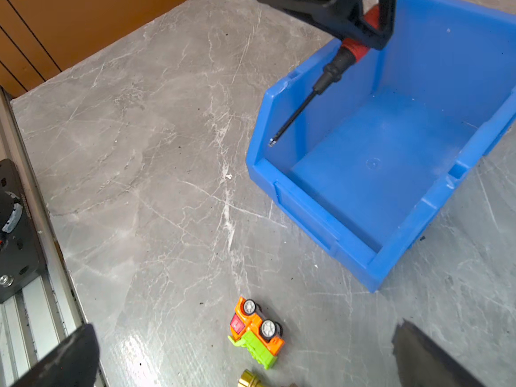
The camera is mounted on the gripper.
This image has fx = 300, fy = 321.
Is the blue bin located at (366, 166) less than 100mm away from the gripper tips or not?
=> No
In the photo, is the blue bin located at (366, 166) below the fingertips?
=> No
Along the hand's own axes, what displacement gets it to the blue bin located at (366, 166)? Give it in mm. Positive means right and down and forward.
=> (135, 59, 230)
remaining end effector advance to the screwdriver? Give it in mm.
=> 151
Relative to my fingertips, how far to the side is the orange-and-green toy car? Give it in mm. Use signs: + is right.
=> 10
